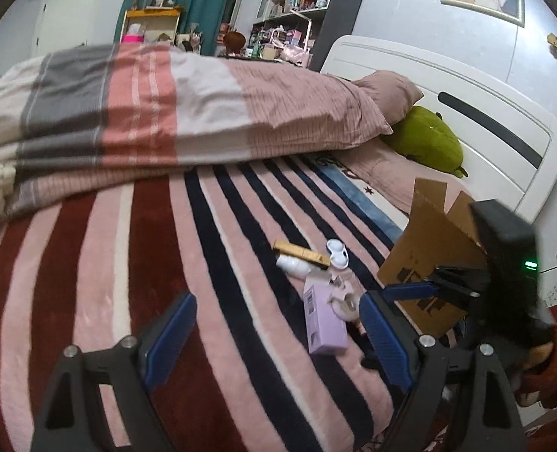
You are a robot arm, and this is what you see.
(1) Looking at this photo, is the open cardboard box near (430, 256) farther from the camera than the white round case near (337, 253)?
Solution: No
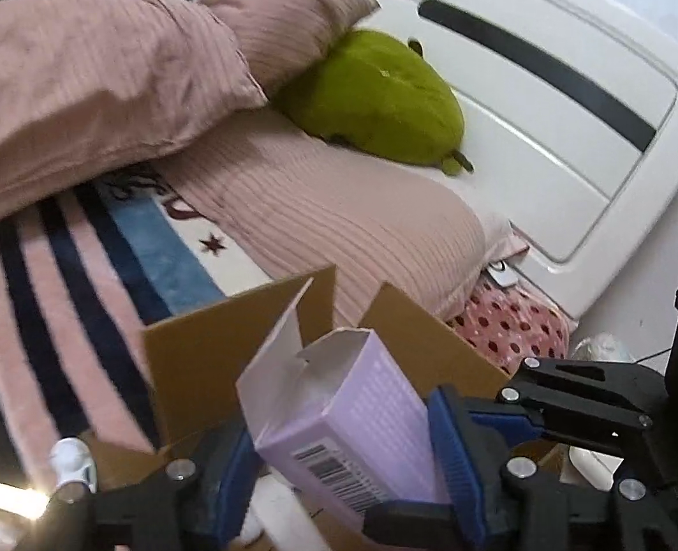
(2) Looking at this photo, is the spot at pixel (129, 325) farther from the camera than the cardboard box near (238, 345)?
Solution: Yes
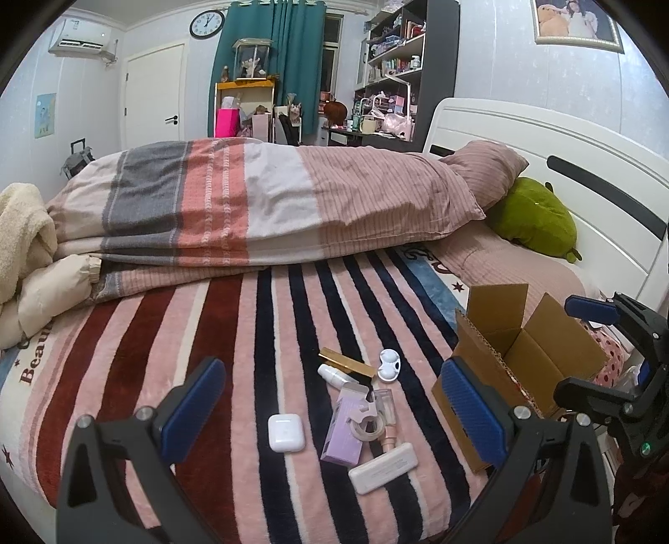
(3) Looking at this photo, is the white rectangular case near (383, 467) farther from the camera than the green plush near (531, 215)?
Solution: No
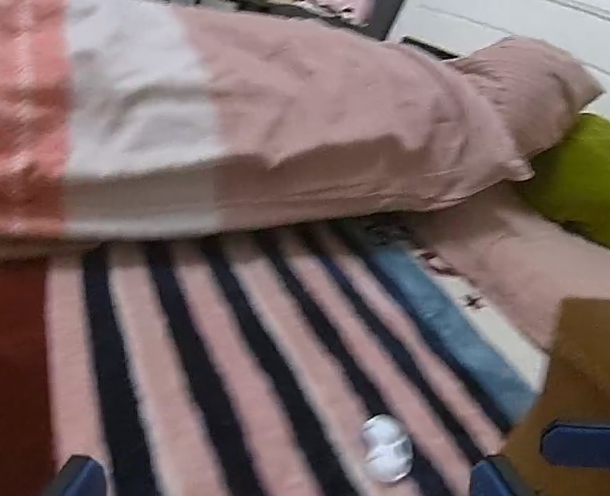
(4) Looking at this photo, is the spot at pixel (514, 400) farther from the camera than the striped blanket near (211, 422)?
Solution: Yes
